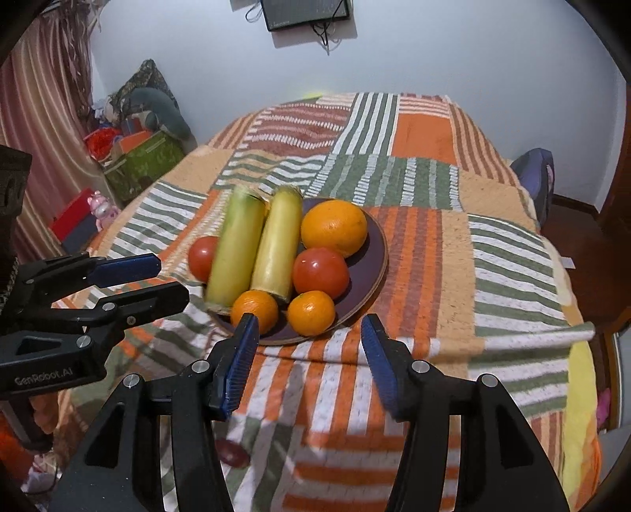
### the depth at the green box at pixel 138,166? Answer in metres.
About 1.108m.

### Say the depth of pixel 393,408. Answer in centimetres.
About 6.5cm.

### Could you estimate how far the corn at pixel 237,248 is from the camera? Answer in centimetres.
About 20.1cm.

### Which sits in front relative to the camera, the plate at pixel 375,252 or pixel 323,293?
Pixel 323,293.

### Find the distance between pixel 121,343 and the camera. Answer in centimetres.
About 21.2cm.

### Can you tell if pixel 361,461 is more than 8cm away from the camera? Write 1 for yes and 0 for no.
1

